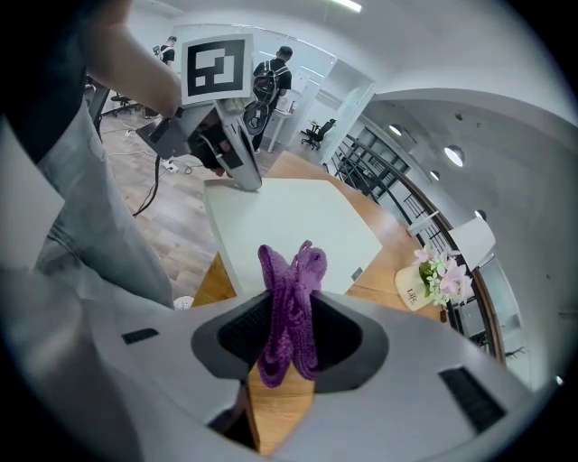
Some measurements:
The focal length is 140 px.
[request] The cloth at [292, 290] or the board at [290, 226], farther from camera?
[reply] board
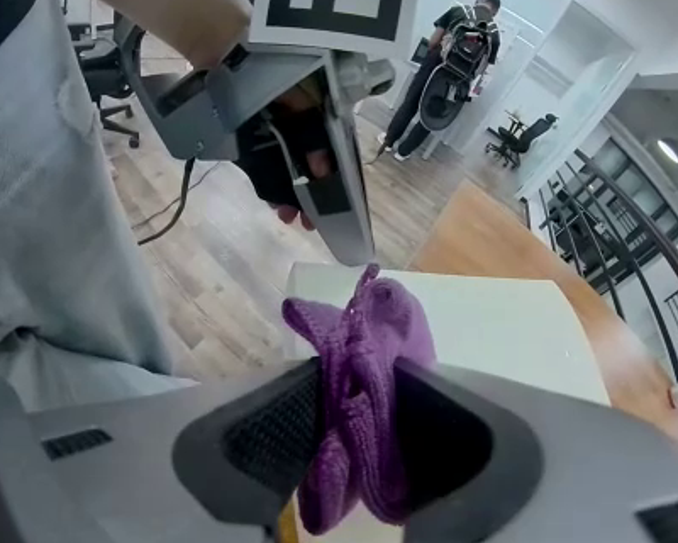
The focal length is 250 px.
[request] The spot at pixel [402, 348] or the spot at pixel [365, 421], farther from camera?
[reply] spot at pixel [402, 348]
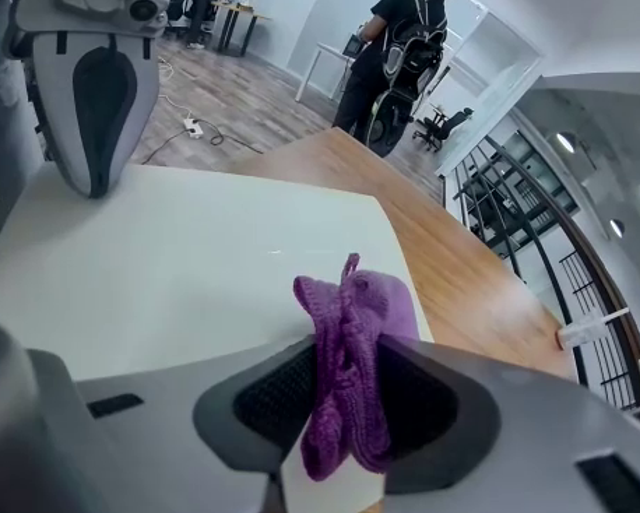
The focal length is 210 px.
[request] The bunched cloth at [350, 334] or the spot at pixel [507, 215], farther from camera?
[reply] spot at pixel [507, 215]
